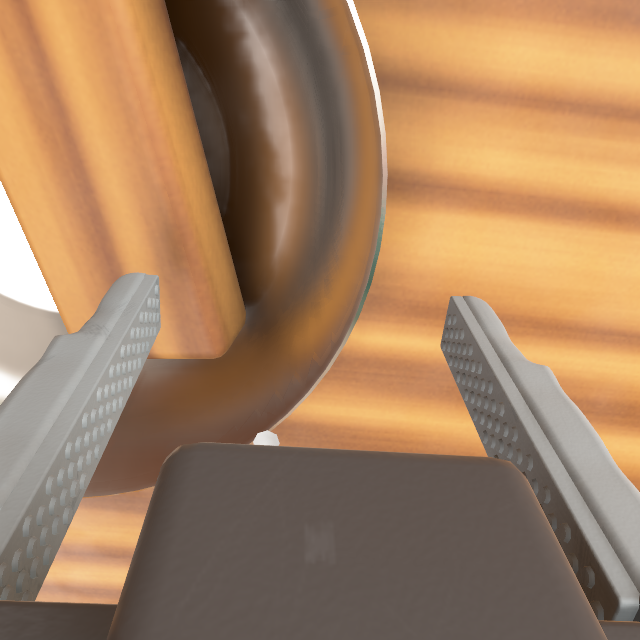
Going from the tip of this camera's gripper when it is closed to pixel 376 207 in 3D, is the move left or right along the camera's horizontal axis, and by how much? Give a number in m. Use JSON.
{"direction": "right", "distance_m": 0.020}

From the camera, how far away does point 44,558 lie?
0.299ft

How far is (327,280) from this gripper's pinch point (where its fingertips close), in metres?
0.027

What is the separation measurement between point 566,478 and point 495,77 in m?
0.151

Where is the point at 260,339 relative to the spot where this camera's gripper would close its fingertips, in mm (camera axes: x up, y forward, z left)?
(-10, 49, 18)

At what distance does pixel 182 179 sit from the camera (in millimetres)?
169

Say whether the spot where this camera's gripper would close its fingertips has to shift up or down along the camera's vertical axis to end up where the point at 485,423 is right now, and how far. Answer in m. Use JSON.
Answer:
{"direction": "down", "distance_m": 0.025}

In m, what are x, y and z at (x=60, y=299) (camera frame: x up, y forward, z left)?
(0.007, 0.196, 0.086)

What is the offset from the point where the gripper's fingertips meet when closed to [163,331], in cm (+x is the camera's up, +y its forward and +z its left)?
(-0.6, 2.4, 4.7)

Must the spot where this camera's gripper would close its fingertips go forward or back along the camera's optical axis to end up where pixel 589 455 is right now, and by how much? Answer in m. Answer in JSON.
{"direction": "back", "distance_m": 0.063}

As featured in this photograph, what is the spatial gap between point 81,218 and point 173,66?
52 millimetres

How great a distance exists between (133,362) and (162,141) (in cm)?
6.2

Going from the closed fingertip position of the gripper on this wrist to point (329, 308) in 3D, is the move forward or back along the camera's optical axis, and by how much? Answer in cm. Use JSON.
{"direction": "forward", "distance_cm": 2.1}

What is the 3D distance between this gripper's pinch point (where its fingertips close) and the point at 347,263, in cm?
2.4

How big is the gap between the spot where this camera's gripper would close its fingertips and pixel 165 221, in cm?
4.8

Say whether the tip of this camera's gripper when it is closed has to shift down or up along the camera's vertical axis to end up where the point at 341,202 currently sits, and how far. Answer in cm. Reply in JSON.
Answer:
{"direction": "up", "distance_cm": 3.4}

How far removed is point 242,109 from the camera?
0.196m

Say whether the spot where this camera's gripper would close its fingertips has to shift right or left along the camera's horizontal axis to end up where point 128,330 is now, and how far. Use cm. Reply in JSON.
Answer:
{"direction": "left", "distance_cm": 3.9}

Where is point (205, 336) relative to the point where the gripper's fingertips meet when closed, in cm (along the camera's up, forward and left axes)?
(-0.8, 2.2, 3.3)

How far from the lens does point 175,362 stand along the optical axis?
0.757 ft
